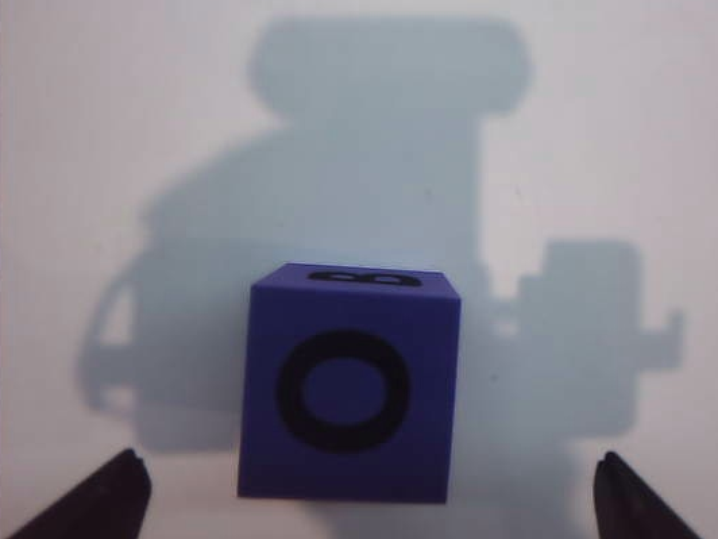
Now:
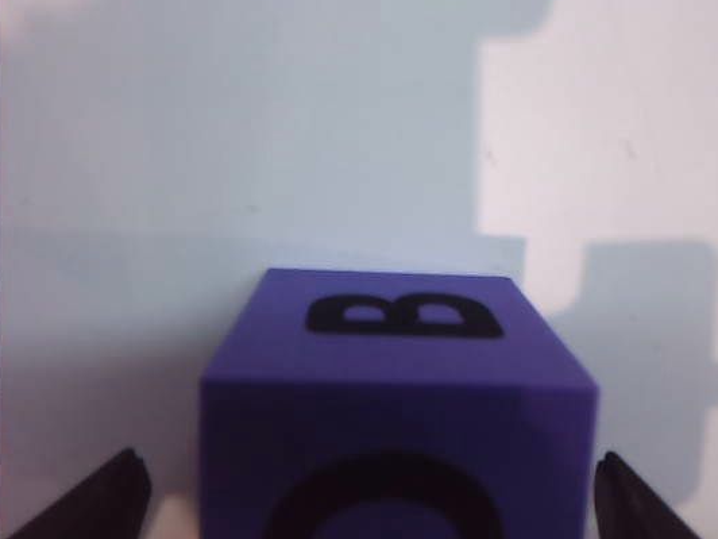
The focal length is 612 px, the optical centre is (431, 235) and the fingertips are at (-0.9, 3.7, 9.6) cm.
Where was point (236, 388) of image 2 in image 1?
[268, 287]
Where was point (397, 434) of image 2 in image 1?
[353, 318]
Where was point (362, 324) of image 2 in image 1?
[340, 279]
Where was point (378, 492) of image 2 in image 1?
[342, 351]
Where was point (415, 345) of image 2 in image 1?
[368, 284]
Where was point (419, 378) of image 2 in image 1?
[365, 290]
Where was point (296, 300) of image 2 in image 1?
[302, 271]
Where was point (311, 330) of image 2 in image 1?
[310, 279]
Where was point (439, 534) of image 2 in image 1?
[378, 379]
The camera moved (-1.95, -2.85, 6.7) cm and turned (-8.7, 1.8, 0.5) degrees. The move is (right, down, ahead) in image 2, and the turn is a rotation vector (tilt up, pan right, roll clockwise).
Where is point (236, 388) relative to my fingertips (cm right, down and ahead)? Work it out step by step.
Same point in image 1: (268, 287)
Lens distortion: small
Without the rotation = (268, 287) rotated by (8.7, -1.8, -0.5) degrees = (248, 195)
Disparity in y = 195 - 388 = -193 px
Pixels from centre = 195 - 235 = -40 px
Depth = (focal length * move down - pixels from centre * move ahead) / disparity = (612 * (-2.85) - (-40) * 6.7) / (-193) = (-1744.2 - (-268)) / (-193) = -1476.2 / (-193) = 7.6 cm
Right of the camera = (x - centre x) * depth / focal length = (236 - 431) * 7.6 / 612 = -2.4 cm
Down from the camera = (y - centre y) * depth / focal length = (388 - 235) * 7.6 / 612 = 1.9 cm
From the fingertips = (right, down, depth) - fingertips = (-2.4, 1.9, 7.6) - (-0.9, 3.7, 9.6) = (-1.5, -1.8, -2.0) cm
Between the fingers? no
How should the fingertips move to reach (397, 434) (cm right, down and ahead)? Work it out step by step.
Same point in image 1: (353, 318)
Lens distortion: small
Without the rotation = (353, 318) rotated by (8.7, -1.8, -0.5) degrees = (334, 225)
Disparity in y = 225 - 434 = -209 px
Pixels from centre = 225 - 235 = -10 px
Depth = (focal length * move down - pixels from centre * move ahead) / disparity = (612 * (-2.85) - (-10) * 6.7) / (-209) = (-1744.2 - (-67)) / (-209) = -1677.2 / (-209) = 8.0 cm
Right of the camera = (x - centre x) * depth / focal length = (397 - 431) * 8.0 / 612 = -0.4 cm
Down from the camera = (y - centre y) * depth / focal length = (434 - 235) * 8.0 / 612 = 2.6 cm
From the fingertips = (right, down, depth) - fingertips = (-0.4, 2.6, 8.0) - (-0.9, 3.7, 9.6) = (0.5, -1.1, -1.6) cm
Between the fingers? no
